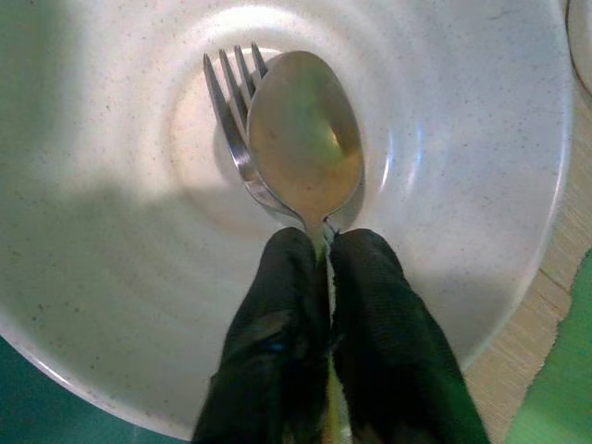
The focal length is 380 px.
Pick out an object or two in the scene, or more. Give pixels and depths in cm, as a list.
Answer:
- fork [232,111]: 12.5 cm
- metal spoon [305,139]: 12.7 cm

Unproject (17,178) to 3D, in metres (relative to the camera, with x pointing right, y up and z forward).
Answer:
(-0.065, 0.009, 0.086)

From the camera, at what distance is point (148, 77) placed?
0.12 meters

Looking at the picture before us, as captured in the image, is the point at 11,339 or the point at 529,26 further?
the point at 529,26

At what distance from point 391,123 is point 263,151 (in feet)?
0.17

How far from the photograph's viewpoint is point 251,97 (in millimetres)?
126

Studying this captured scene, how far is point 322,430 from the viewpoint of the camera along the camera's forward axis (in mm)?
68

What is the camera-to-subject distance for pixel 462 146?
137 millimetres

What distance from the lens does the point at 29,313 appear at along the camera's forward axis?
76 mm

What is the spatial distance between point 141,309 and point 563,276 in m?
0.21

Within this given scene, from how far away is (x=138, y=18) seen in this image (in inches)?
4.40

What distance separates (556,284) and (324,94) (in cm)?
16.4

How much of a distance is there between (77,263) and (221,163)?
0.175 ft

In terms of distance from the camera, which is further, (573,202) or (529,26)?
(573,202)

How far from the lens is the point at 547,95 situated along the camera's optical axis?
11.9cm

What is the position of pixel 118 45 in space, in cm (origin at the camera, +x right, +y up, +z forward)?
(-5.2, 5.1, 11.0)

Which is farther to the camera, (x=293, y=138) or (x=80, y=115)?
(x=293, y=138)

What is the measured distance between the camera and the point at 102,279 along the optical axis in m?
0.10
